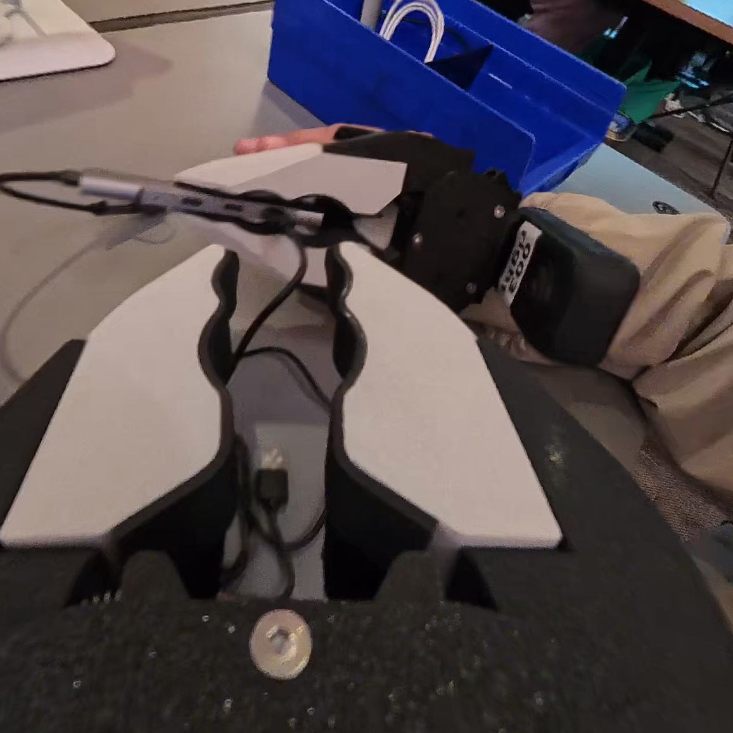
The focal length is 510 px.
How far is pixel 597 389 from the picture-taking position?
1.283 ft

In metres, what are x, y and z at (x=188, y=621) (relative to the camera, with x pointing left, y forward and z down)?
(0.018, 0.053, 0.025)

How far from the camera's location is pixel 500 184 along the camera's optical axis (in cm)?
24.2

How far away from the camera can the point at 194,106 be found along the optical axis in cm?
41.2

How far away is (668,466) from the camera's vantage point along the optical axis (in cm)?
42.8

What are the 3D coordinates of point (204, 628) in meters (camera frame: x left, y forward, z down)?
(0.017, 0.053, 0.025)

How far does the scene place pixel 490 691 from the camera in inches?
2.10

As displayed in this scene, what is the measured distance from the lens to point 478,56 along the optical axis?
0.509 meters

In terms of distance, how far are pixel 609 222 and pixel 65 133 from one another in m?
0.389

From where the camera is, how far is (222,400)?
0.080 meters

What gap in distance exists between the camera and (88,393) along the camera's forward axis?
7.7cm

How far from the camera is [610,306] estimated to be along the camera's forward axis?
18.8cm

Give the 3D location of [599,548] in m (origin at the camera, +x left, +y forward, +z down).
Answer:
(-0.026, 0.070, 0.020)
